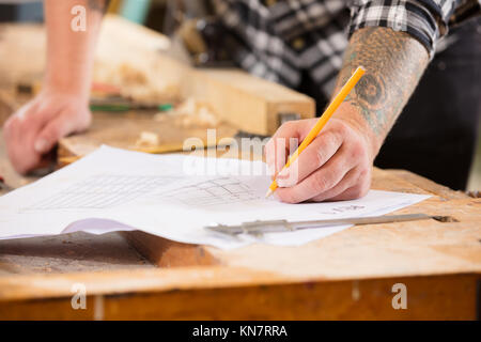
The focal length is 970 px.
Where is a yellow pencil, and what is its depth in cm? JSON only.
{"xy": [322, 121], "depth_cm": 95.8}
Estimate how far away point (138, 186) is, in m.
1.014
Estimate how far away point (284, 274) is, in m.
0.784
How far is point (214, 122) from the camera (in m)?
1.403
